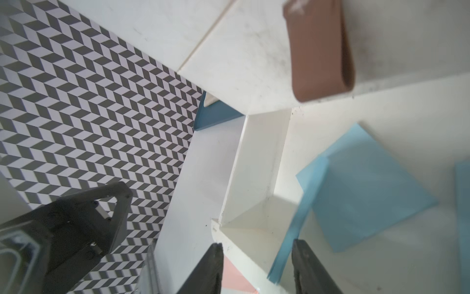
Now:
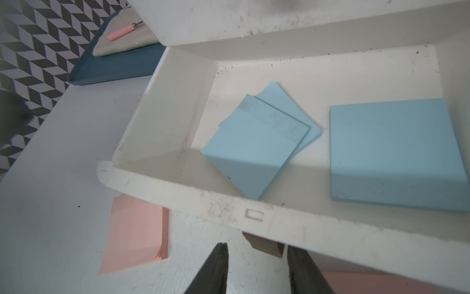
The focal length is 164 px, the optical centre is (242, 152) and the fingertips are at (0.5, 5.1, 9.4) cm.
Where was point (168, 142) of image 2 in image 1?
[257, 197]
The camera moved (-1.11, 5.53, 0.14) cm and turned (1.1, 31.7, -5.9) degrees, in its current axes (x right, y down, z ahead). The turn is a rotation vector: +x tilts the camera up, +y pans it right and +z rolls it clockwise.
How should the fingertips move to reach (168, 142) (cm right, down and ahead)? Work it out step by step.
Match in image 1: (257, 197)
Lens distortion: small
With the camera's turn undone = (257, 197) rotated by (-1.1, -31.7, 5.9) degrees = (154, 202)
Disparity in y = 202 - 142 = 60 px
Pixels from centre = 202 - 152 = 50 px
Depth = (focal length · move down - pixels from centre · move ahead) / disparity = (164 · 5.53 - 50 · 0.14) / 60 = (906.92 - 7) / 60 = 899.92 / 60 = 15.0 cm
Right of the camera = (x - centre x) · depth / focal length = (168 - 242) · 15.0 / 164 = -6.8 cm
Down from the camera = (y - centre y) · depth / focal length = (142 - 152) · 15.0 / 164 = -0.9 cm
Offset = (right, down, depth) - fingertips = (-6.8, -0.9, 15.0) - (0.5, 5.1, 9.4) = (-7.3, -6.0, 5.6) cm
Between the fingers? no
